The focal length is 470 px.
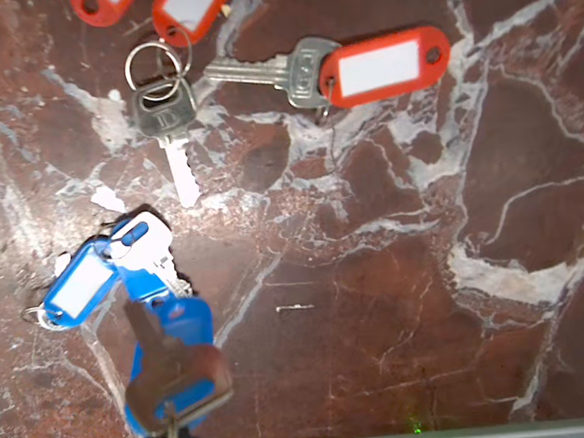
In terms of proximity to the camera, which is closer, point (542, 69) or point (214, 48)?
point (214, 48)

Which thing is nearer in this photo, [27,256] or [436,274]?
[27,256]

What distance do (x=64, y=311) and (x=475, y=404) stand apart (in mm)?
217

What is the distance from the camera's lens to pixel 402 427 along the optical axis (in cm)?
28.1

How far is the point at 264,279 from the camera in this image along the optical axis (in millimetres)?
226

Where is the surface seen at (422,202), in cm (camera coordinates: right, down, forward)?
(5.3, -0.7, 22.6)

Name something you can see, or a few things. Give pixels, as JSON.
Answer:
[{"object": "blue-tagged key", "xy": [178, 369]}]

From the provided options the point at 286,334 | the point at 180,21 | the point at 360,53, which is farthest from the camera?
the point at 286,334

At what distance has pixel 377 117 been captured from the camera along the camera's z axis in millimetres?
204

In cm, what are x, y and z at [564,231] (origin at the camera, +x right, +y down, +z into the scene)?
(11.4, 0.4, 24.6)

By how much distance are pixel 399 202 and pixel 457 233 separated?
0.031m

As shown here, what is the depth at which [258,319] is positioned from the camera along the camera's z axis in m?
0.234

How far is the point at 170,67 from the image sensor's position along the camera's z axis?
17.5 centimetres

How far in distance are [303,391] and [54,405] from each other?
0.435ft

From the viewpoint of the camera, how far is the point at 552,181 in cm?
23.4

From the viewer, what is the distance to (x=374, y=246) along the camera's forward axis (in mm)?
230

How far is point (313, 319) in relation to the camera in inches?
9.46

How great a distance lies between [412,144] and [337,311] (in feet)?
0.266
